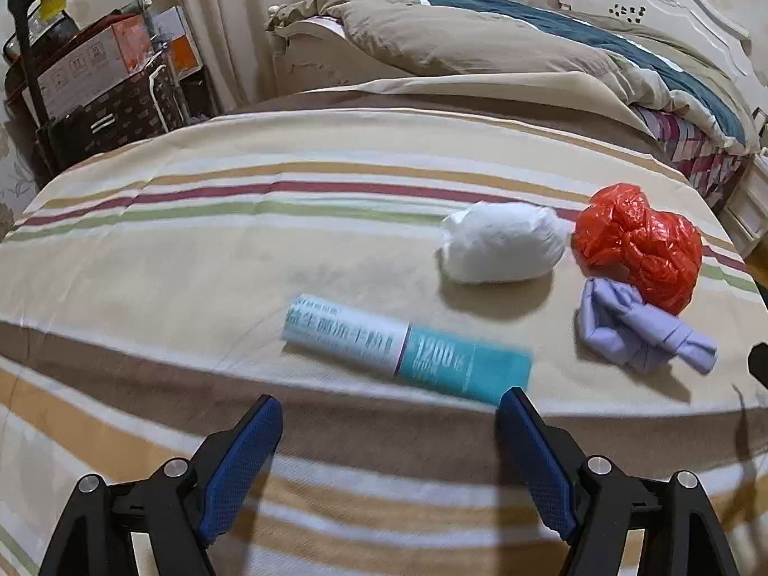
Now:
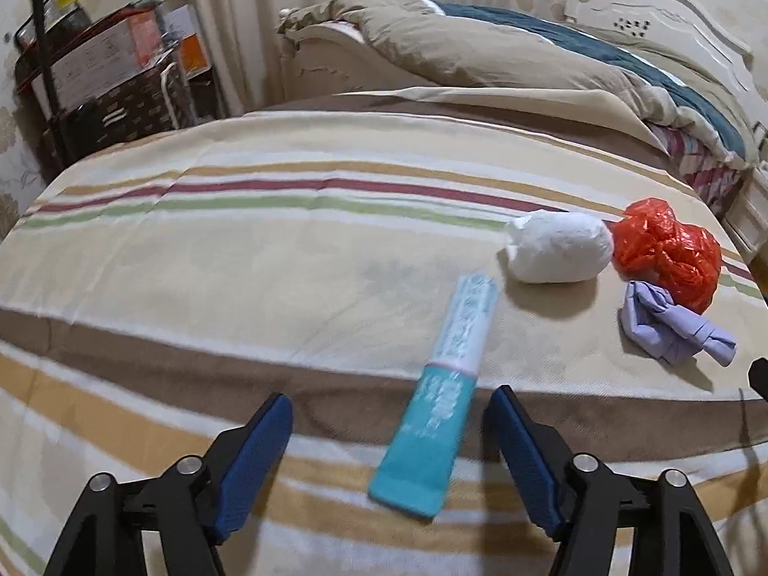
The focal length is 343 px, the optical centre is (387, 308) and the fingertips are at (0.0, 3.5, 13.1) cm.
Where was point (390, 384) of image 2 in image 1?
[302, 394]
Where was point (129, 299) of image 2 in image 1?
[91, 310]
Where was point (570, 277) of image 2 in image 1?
[512, 276]
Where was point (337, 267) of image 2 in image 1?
[269, 273]
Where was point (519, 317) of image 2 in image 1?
[453, 320]
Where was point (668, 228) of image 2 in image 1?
[638, 216]
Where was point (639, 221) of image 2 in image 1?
[604, 210]
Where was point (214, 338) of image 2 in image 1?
[156, 346]
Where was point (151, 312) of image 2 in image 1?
[107, 321]
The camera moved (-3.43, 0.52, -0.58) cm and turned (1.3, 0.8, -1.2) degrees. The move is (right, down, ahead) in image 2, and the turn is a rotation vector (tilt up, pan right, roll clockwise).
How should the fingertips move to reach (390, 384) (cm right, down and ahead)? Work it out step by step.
In image 1: (302, 394)
Lens distortion: small
Without the rotation = (302, 394) rotated by (-1.3, -0.8, 1.2) degrees = (294, 401)
Parallax in x = 294 − 390 = -96 px
Pixels from centre = 294 − 387 = -93 px
Depth = (focal length × move right − pixels from centre × move ahead) ÷ parallax = (343 × (-3.43) − (-93) × (-0.58)) ÷ (-96) = (-1176.49 − 53.94) ÷ (-96) = -1230.43 ÷ (-96) = 12.8 cm
Right of the camera = (x − centre x) × depth ÷ focal length = (390 − 387) × 12.8 ÷ 343 = 0.1 cm
Down from the camera = (y − centre y) × depth ÷ focal length = (384 − 308) × 12.8 ÷ 343 = 2.8 cm
From the fingertips = (right, down, depth) − fingertips = (0.1, 2.8, 12.8) − (0.0, 3.5, 13.1) = (0.1, -0.7, -0.3) cm
Is that point where the fingertips would close? yes
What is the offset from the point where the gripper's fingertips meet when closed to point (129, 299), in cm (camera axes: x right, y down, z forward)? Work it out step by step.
In image 1: (91, 310)
Lens distortion: too large to triangulate
Estimated depth ≈ 14.8 cm
Right of the camera ≈ -14.1 cm
Down from the camera ≈ -0.5 cm
From the fingertips = (right, down, depth) − fingertips = (-14.1, -0.5, 14.8) − (0.0, 3.5, 13.1) = (-14.1, -4.0, 1.7) cm
Is that point where the fingertips would close? no
